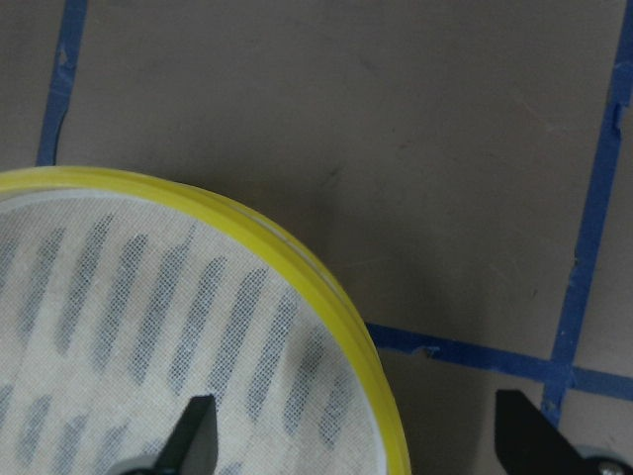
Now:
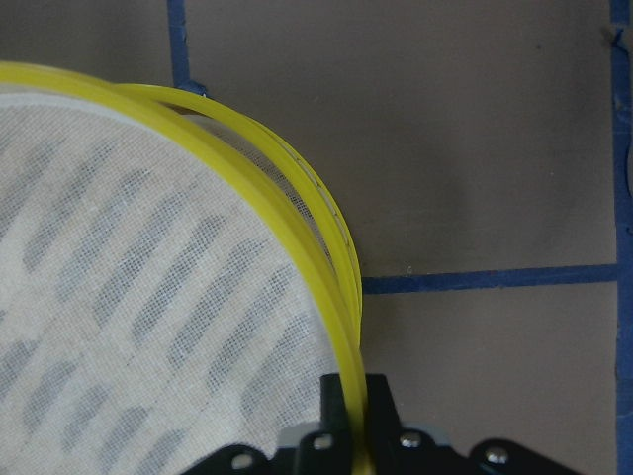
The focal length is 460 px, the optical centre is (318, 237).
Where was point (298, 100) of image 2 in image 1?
out of view
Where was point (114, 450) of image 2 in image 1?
out of view
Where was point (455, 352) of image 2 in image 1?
out of view
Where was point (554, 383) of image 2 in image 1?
out of view
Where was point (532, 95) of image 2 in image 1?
out of view
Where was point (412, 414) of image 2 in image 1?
out of view
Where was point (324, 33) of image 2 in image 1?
out of view
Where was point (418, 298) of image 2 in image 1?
out of view
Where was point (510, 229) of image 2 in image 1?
out of view
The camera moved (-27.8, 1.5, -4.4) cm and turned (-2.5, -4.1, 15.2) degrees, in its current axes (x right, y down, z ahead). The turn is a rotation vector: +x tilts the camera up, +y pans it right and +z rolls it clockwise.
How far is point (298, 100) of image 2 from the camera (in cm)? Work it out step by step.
In image 1: out of view, so can't triangulate
Depth ≈ 26.1 cm
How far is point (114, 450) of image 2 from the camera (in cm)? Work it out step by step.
In image 1: out of view, so can't triangulate
Depth ≈ 18.1 cm
